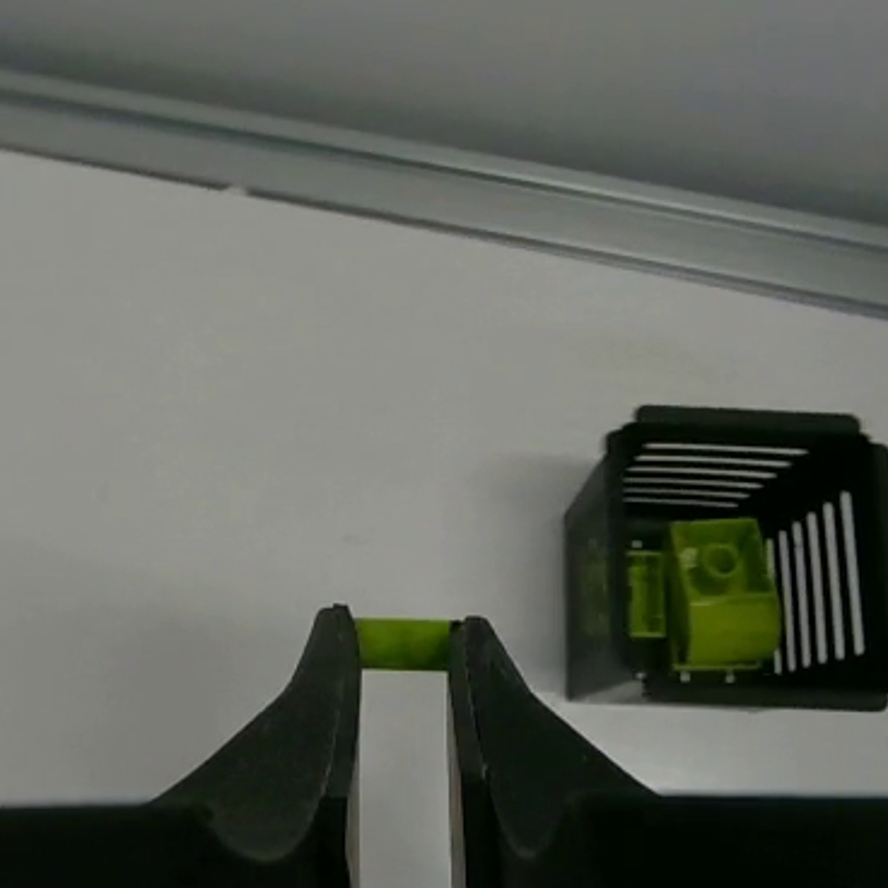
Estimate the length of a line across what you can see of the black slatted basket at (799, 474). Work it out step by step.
Physical size ≈ 8.4 cm
Edges: (738, 411), (738, 705)
Apparent size = 705 − 411 = 294 px
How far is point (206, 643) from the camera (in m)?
0.362
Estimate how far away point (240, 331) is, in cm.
39.6
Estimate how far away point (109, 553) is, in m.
0.370
